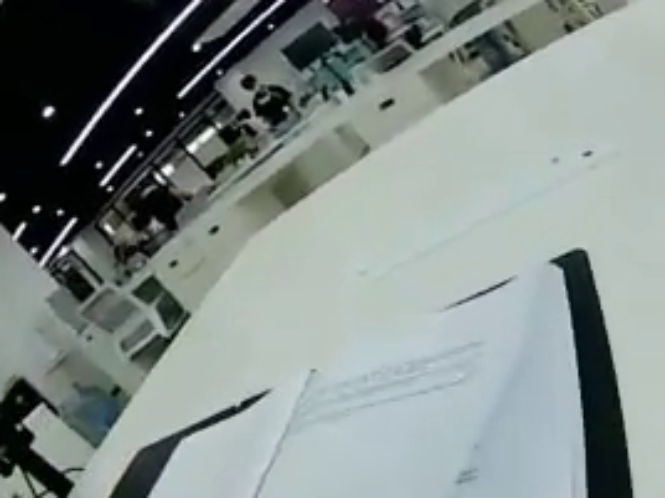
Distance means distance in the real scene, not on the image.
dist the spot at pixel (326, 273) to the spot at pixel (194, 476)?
27.7 centimeters

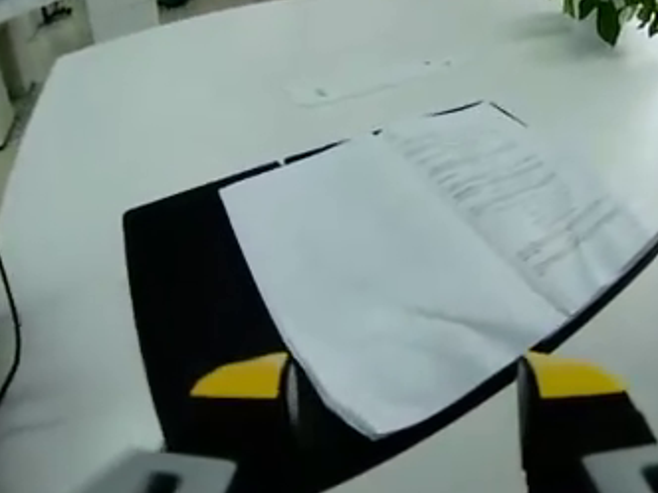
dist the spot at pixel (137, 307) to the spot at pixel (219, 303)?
7.5 centimeters

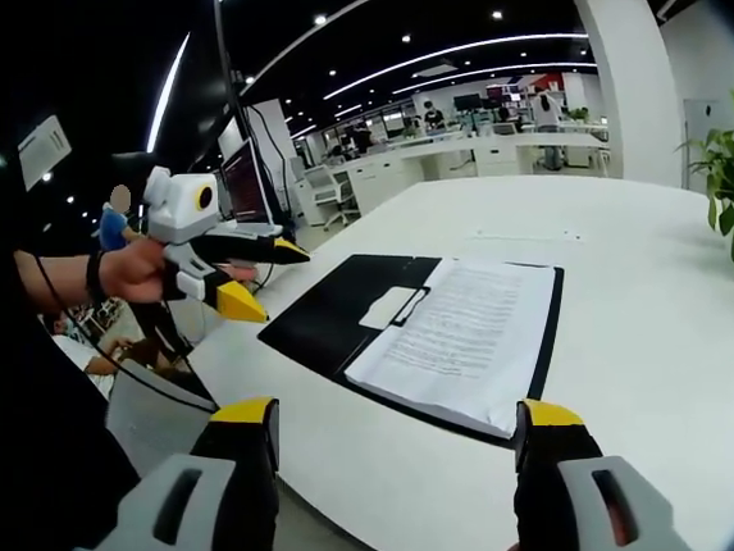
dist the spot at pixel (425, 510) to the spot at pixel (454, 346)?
19.7 centimeters

